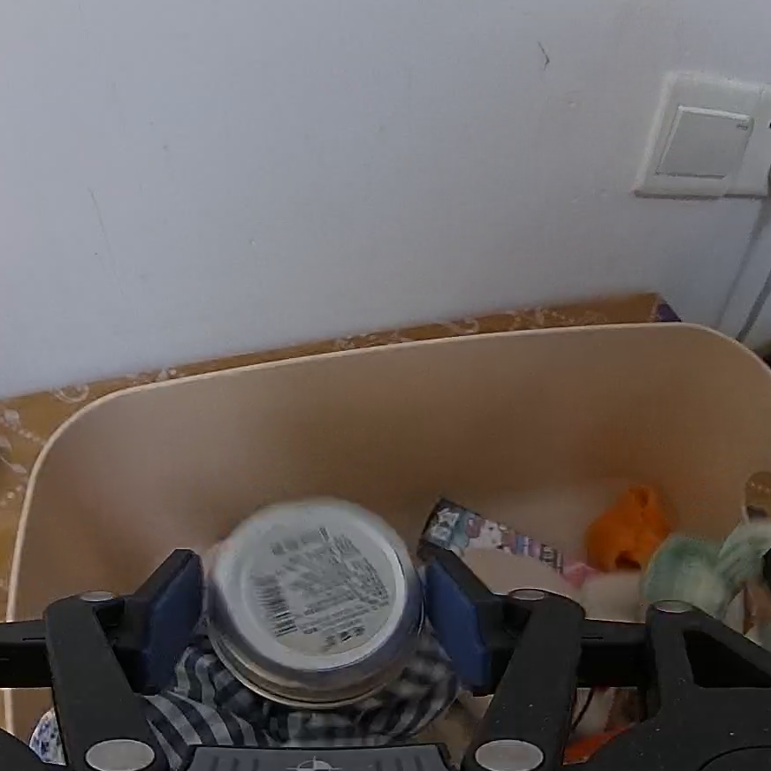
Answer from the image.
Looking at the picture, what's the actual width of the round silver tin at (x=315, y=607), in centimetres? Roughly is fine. ~4 centimetres
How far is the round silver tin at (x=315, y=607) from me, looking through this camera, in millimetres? ~131 millimetres
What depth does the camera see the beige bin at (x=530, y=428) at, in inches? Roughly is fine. ~11 inches
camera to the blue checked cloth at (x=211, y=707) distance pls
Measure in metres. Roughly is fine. ~0.13 metres
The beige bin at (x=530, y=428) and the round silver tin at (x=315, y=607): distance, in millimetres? ~178 millimetres
